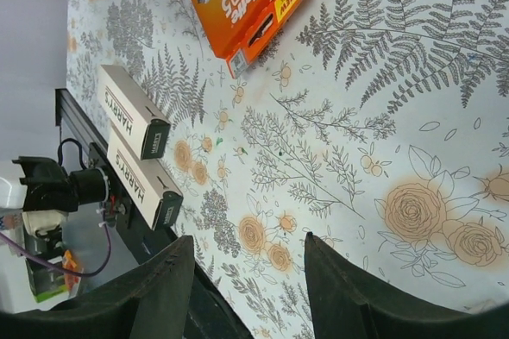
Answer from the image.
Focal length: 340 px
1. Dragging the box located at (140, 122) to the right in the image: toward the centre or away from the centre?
toward the centre
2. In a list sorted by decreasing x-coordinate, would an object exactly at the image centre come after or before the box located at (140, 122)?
before
